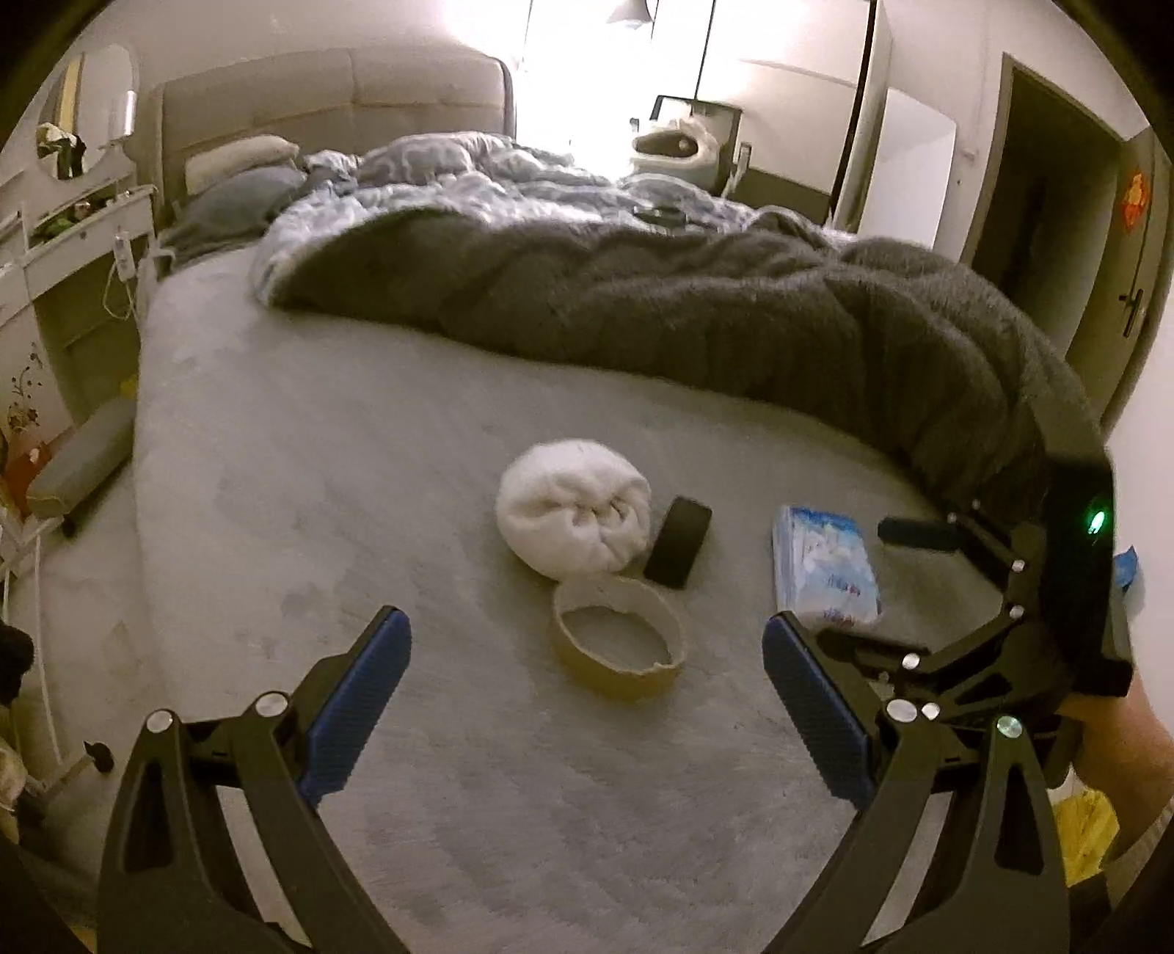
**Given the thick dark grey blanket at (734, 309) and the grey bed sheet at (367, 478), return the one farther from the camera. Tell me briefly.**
The thick dark grey blanket, I'd say.

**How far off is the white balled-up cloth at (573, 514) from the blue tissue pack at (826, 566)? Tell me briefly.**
Approximately 12.6 centimeters.

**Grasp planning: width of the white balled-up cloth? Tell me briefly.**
Somewhere near 6.9 centimeters.

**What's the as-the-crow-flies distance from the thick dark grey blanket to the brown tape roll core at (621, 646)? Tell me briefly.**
Best guess: 24.5 centimeters.

